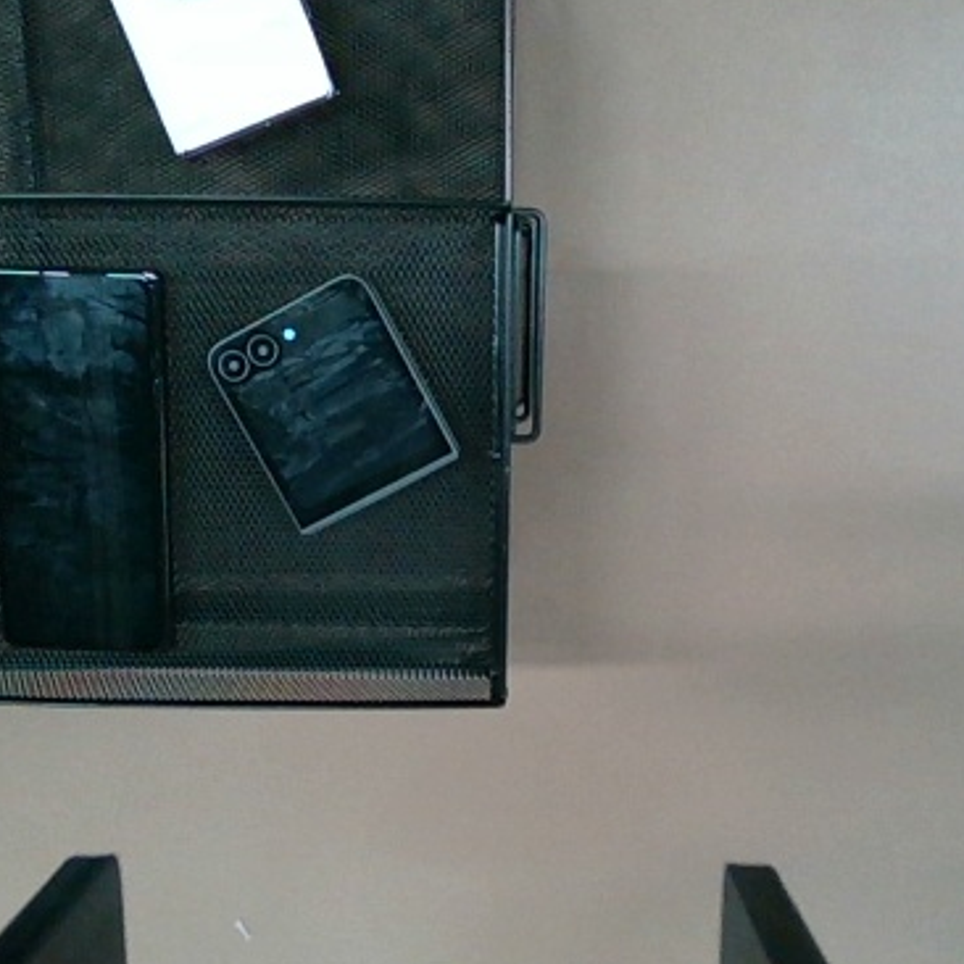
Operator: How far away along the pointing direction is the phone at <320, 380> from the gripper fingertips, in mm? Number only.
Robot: 243
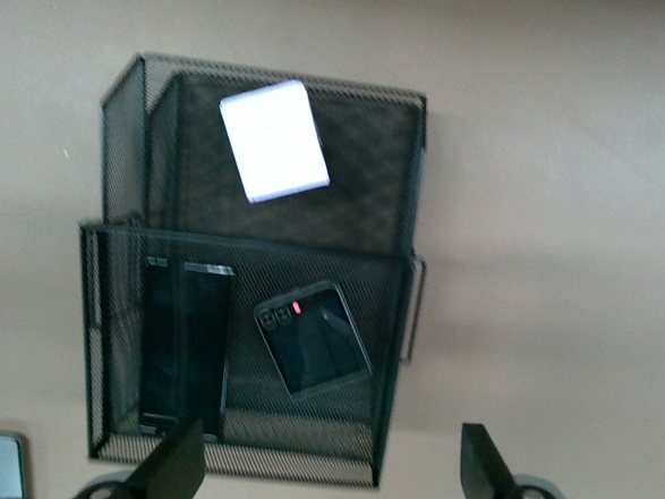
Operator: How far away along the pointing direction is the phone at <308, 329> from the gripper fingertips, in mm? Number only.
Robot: 184
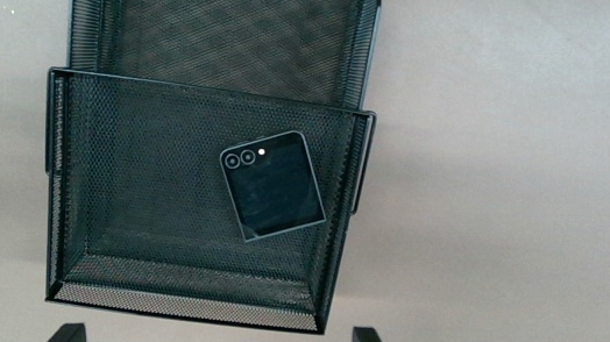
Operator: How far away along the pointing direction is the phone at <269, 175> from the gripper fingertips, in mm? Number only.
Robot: 211
